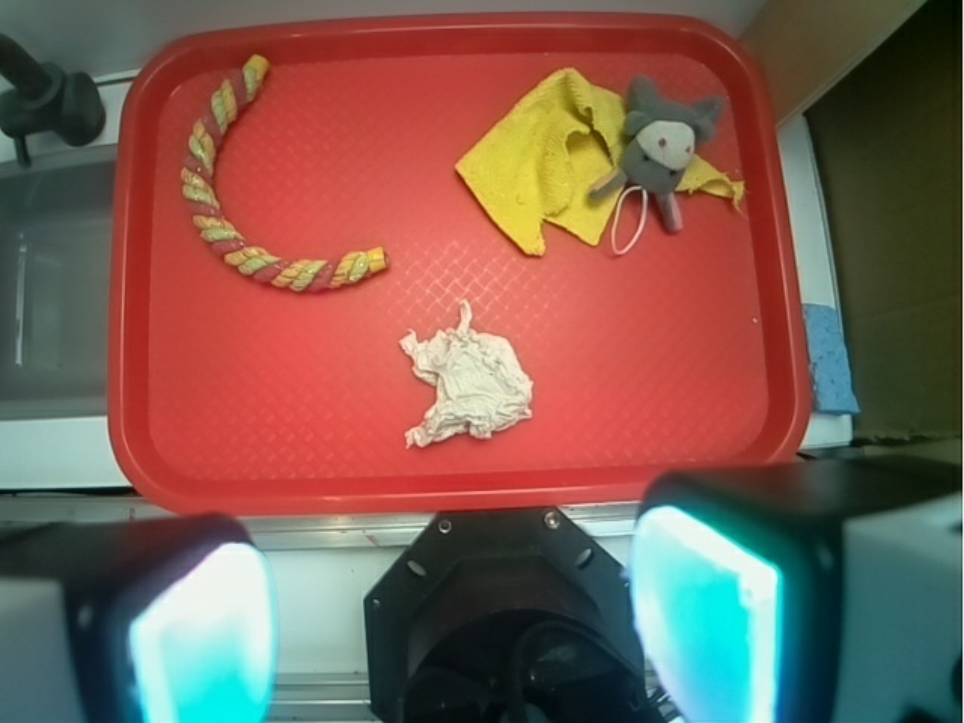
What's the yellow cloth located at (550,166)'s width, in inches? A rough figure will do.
Approximately 4in.
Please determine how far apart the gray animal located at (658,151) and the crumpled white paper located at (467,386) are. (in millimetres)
Approximately 169mm.
